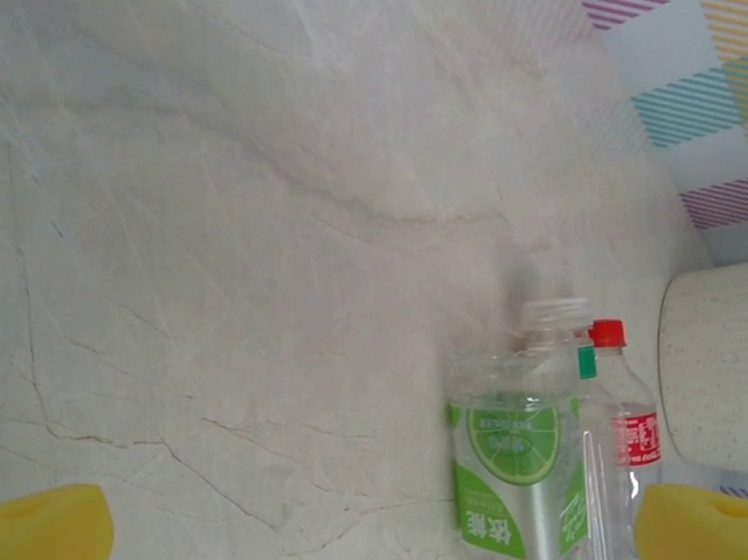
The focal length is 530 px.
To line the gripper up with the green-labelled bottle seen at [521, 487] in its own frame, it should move 72 millimeters right and 110 millimeters down.
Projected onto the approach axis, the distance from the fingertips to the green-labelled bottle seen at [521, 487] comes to 118 millimeters.
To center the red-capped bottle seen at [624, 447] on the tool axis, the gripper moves 158 millimeters right and 143 millimeters down.
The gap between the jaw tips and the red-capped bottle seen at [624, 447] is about 283 millimeters.
